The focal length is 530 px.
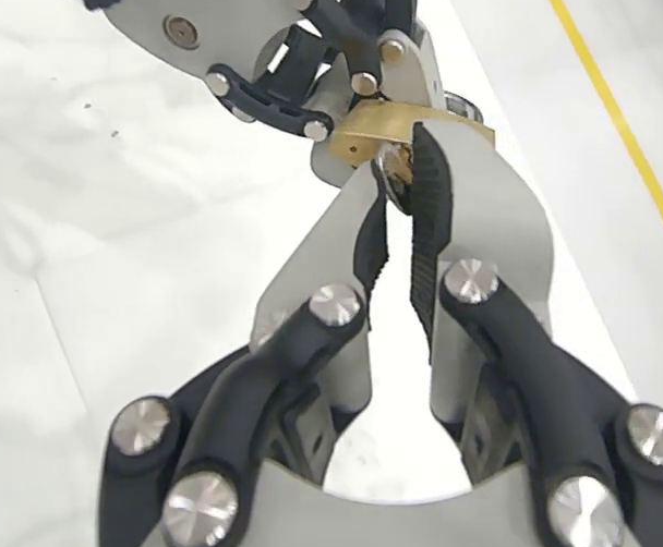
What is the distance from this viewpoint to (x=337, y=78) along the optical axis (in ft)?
0.542

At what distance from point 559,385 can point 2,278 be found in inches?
11.80

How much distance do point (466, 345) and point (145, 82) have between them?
12.67 inches

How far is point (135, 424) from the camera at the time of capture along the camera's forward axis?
8.2cm

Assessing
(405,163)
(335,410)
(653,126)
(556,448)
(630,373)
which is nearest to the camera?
(556,448)

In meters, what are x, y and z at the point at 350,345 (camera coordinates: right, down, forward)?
(0.004, 0.011, 0.089)

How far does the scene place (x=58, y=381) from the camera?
296mm

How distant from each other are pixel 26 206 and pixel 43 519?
161mm

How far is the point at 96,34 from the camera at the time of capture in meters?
0.330

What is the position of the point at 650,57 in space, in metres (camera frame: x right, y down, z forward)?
(1.473, -0.965, 2.098)

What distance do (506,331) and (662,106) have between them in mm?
2524

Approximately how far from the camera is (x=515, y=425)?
77mm

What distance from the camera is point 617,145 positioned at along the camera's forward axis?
5.947ft

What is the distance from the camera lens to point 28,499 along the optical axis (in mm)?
285

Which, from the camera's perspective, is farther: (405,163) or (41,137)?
(41,137)

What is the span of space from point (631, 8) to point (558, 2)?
0.600m

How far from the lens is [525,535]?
6.6 cm

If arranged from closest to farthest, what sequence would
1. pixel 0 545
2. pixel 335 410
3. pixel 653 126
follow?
1. pixel 335 410
2. pixel 0 545
3. pixel 653 126

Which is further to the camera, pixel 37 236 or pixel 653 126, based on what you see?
pixel 653 126

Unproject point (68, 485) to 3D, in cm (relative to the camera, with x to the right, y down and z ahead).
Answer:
(-13.1, 10.6, 29.2)

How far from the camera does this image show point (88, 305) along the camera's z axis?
307 millimetres

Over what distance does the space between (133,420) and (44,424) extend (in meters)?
0.246

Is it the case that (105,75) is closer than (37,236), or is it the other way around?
(37,236)
